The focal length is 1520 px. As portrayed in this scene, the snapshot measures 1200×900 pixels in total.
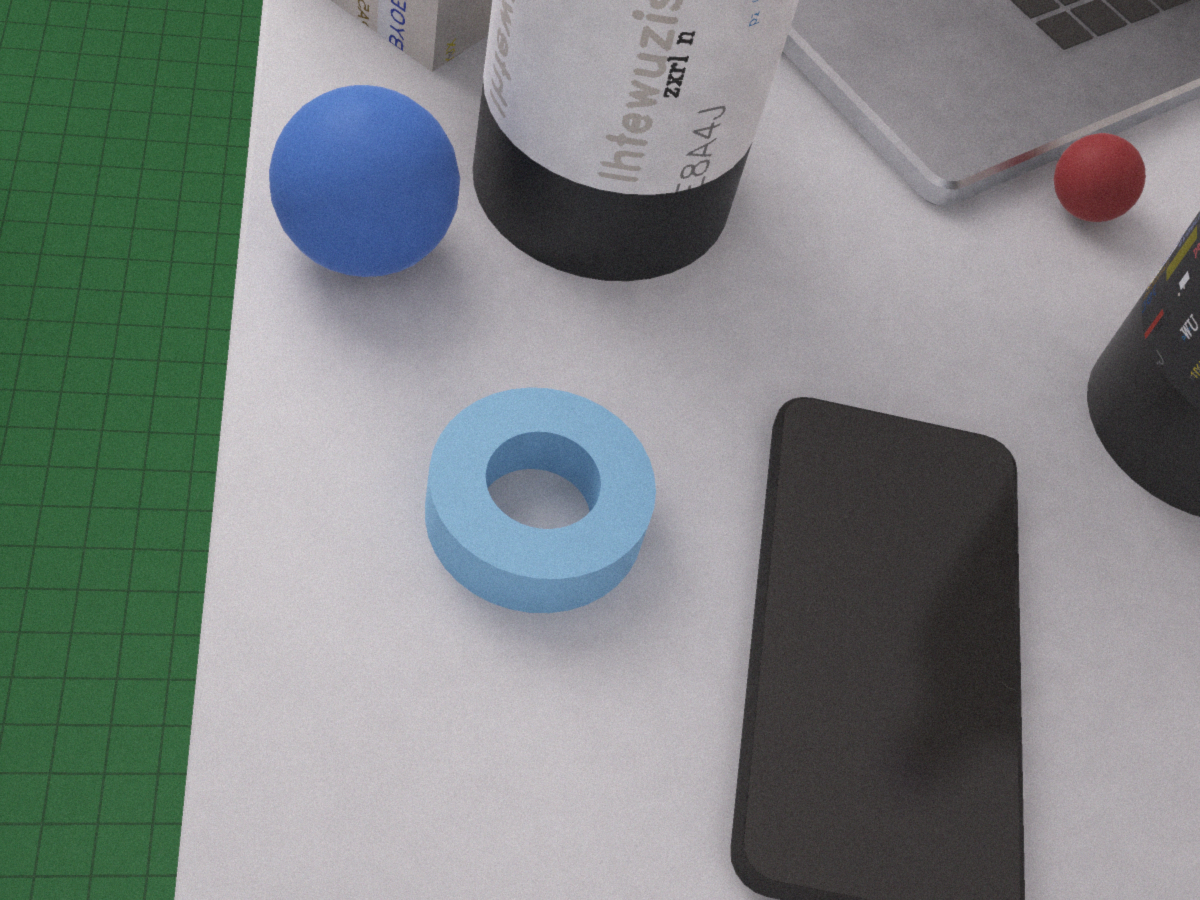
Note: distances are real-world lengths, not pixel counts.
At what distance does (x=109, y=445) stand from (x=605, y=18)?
1086mm

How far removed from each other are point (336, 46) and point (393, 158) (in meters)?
0.119

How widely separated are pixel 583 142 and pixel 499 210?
0.177 feet

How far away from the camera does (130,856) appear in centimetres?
117.9

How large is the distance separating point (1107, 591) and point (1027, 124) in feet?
0.609

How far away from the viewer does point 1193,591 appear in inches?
17.84

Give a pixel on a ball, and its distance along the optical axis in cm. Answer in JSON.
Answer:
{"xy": [1099, 177], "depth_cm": 51.5}

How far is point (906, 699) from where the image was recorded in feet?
1.337

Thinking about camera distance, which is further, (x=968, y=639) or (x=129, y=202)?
(x=129, y=202)

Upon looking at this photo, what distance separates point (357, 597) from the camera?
40.8cm

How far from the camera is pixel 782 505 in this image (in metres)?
0.437

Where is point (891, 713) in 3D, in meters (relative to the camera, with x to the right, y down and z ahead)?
(0.078, 0.070, 0.404)

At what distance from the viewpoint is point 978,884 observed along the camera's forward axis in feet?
1.249

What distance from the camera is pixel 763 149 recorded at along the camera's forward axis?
53.3 cm

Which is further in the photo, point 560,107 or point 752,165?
point 752,165

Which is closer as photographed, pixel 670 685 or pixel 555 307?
pixel 670 685

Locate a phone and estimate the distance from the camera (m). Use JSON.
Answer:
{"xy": [883, 665], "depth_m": 0.412}

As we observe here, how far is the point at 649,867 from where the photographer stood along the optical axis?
379 mm

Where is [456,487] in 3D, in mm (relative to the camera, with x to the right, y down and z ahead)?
(-39, 10, 411)
